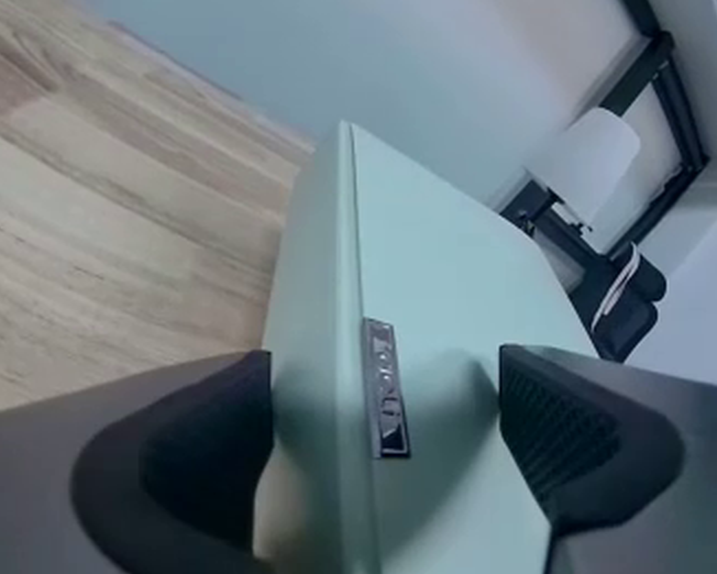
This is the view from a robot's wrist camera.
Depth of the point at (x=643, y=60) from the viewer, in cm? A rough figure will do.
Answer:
74 cm
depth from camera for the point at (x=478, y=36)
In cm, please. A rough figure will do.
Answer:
71 cm
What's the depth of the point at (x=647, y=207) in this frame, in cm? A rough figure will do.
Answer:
132 cm
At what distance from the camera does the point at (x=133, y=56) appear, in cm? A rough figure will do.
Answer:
32 cm
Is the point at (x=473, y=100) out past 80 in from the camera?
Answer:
no
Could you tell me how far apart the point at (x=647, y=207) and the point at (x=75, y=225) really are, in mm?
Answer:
2036 mm
